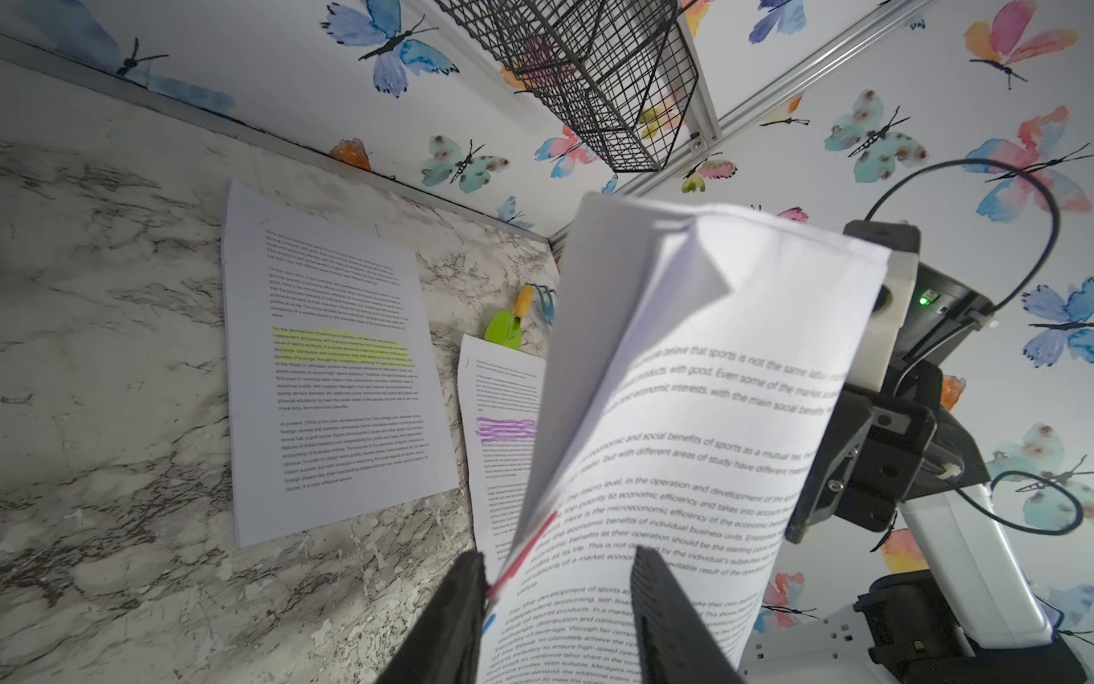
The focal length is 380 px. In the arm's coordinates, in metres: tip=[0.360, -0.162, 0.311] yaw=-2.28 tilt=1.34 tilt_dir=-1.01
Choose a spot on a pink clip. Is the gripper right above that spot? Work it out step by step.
Pink clip: pixel (510, 571)
Where the gripper would land: (174, 652)
Gap right in the image ≈ 0.007 m
Gap up in the image ≈ 0.002 m
Image right, in the arm's axes = (cos(yaw), sin(yaw)) = (cos(-2.28), sin(-2.28)) = (-0.651, -0.759)
Image up, in the arm's axes = (-sin(yaw), cos(yaw)) = (0.759, -0.651)
Move = gap right × image right + gap up × image up = 0.007 × (-0.651, -0.759) + 0.002 × (0.759, -0.651) = (-0.003, -0.007) m
Goal = tip + move = (0.360, -0.162) + (-0.003, -0.007) = (0.357, -0.169) m
Length of the move = √((-0.003)² + (-0.007)²) = 0.008 m
Lined up (within 0.02 m)? 0.008 < 0.02, so yes
